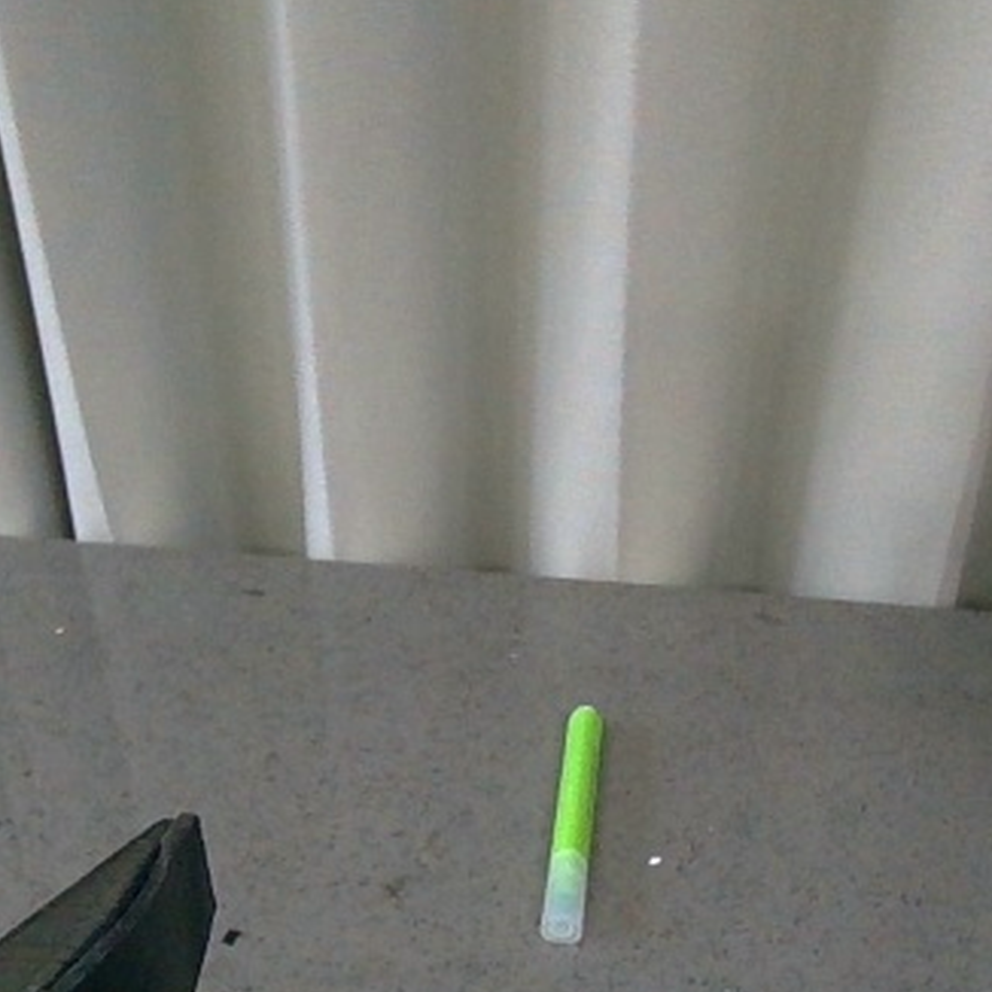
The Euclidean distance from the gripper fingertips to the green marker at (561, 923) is 37 centimetres.
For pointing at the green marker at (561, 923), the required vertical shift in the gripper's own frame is down.
